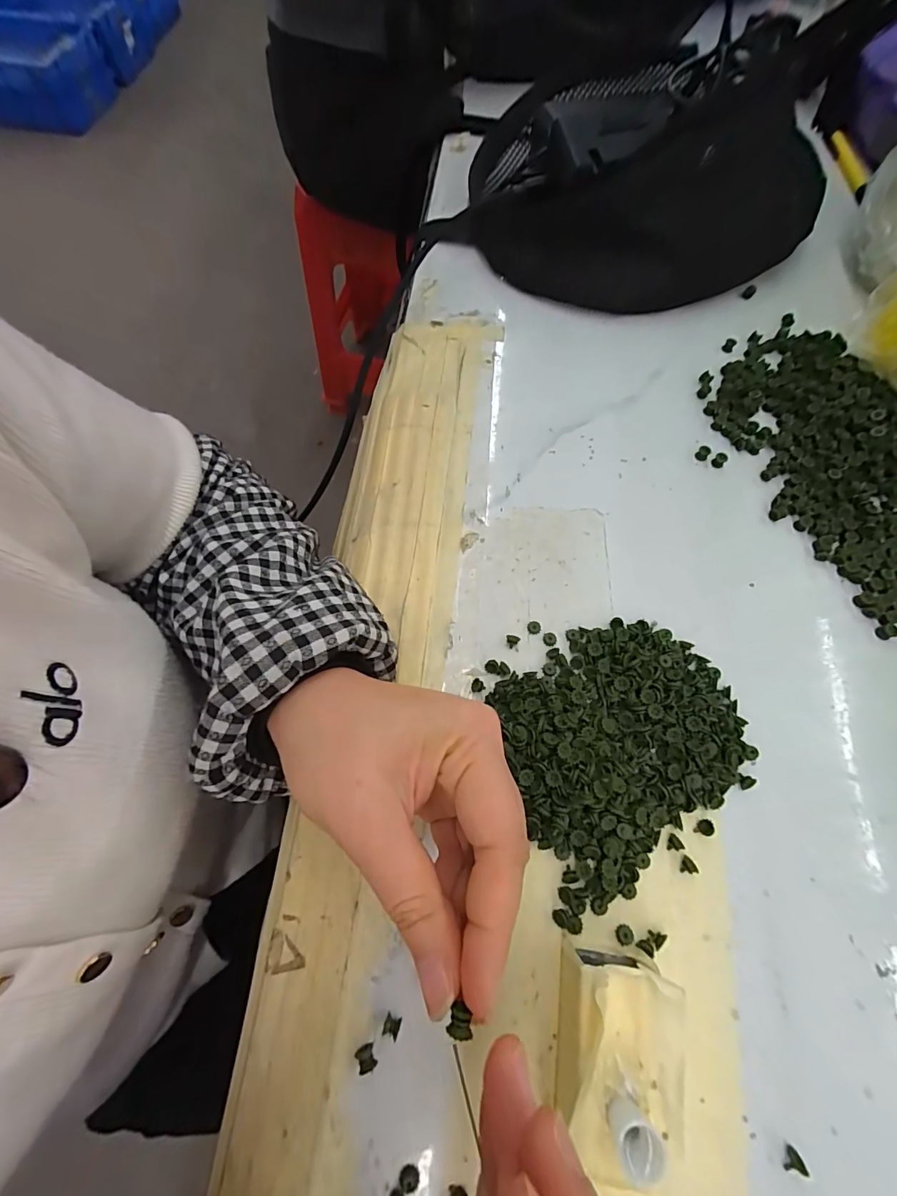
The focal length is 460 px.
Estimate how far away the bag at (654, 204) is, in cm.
32.4
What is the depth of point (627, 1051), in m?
0.142
